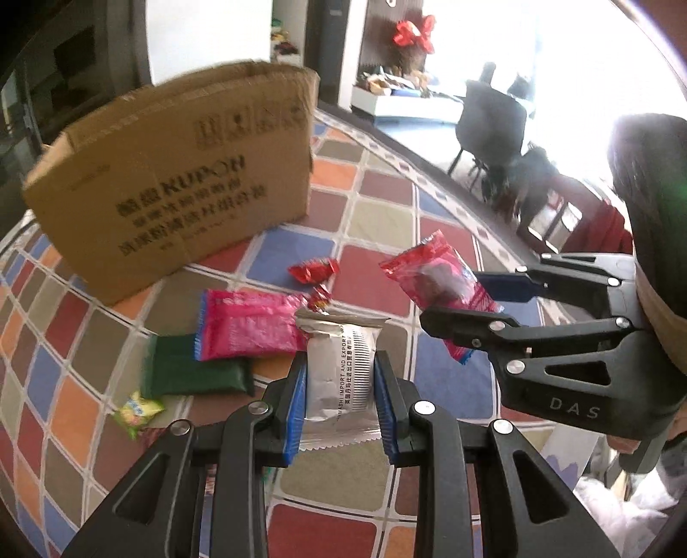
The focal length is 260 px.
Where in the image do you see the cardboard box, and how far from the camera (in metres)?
(172, 198), 0.155 metres

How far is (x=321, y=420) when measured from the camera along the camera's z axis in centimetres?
10.3

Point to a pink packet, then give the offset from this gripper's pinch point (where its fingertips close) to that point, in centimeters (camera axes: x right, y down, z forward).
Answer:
[249,324], offset (-6.1, -1.3, 4.1)

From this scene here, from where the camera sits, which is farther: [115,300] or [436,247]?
[115,300]

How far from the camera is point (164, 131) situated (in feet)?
0.371

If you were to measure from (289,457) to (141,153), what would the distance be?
0.594 ft

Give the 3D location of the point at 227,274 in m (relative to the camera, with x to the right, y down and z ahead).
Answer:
(-0.099, -0.016, 0.218)

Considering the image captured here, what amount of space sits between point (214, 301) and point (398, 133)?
100.50 inches

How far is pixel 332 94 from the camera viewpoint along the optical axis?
7.877 ft

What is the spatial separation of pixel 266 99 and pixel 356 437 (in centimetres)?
20.8

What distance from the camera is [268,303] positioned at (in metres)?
0.186

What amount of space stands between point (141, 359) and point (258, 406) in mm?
162

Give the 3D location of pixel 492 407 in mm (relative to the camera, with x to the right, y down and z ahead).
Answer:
(119, 90, 168)

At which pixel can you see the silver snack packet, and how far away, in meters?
(339, 369), 0.107 meters

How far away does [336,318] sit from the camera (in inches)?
4.75

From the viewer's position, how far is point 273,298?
19.1cm

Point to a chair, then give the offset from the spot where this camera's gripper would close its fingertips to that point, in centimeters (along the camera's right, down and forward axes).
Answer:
[490,125], offset (71.1, -82.7, 78.7)

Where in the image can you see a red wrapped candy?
(314, 271)

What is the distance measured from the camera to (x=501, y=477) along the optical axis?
0.045 meters

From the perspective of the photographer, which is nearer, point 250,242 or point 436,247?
point 436,247

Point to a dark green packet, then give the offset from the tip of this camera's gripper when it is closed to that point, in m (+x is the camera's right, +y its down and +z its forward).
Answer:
(193, 371), offset (-0.101, 0.021, 0.027)

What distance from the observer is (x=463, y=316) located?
0.397 feet

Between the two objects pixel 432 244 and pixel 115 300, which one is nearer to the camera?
pixel 432 244
